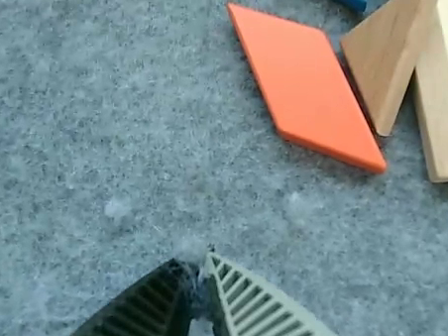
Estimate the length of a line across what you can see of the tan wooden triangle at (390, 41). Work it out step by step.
Real size ≈ 2.2 cm
Edge pixels: (355, 27), (420, 53)
Size in pixels = sqrt((420 - 355)^2 + (53 - 27)^2) = 70 px
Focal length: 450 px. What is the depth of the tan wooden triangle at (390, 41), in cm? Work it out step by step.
Distance = focal length * real size / size in pixels = 450 * 2.2 / 70 = 14.1 cm
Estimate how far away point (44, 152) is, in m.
0.17
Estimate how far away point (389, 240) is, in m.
0.14
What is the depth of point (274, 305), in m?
0.10
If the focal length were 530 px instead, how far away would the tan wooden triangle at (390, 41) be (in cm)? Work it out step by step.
Distance = focal length * real size / size in pixels = 530 * 2.2 / 70 = 16.7 cm
